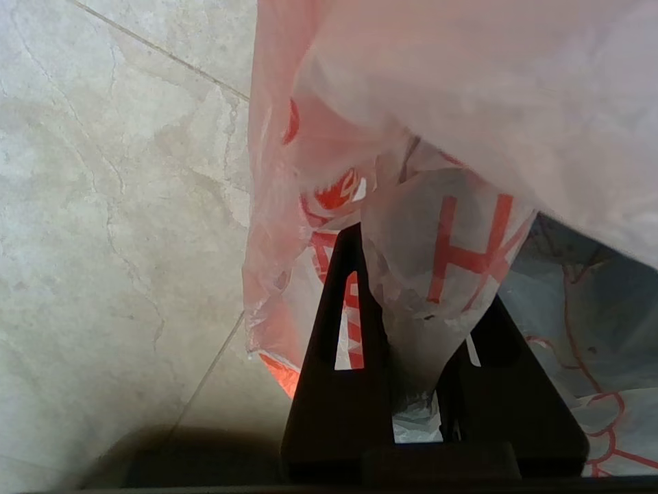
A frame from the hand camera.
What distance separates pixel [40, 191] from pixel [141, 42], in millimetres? Around 168 mm
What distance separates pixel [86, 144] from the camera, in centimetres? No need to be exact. Around 38 cm
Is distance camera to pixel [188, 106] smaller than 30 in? Yep
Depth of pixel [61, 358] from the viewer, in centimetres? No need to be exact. Around 51 cm
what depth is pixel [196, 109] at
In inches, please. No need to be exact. Around 14 in
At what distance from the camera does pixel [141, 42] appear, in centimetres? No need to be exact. Around 33 cm
